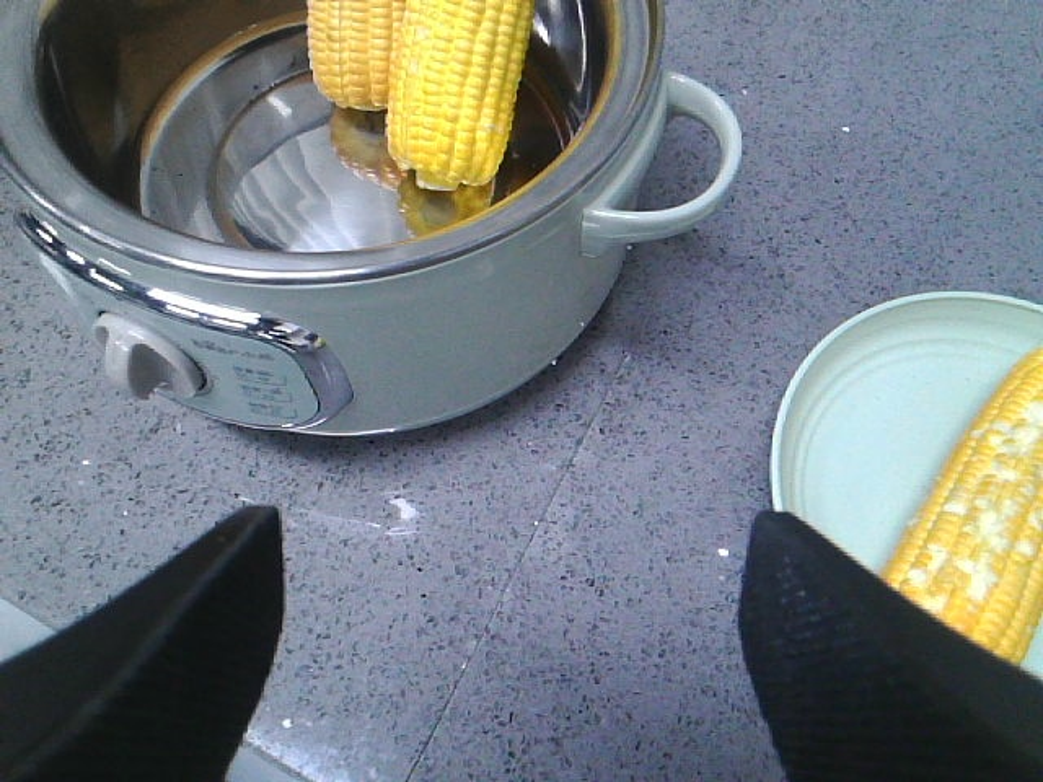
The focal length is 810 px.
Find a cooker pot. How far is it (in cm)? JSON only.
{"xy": [457, 326], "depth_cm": 27.0}
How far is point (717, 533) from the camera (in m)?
0.343
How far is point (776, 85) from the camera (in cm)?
46.9
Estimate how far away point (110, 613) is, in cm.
8.5
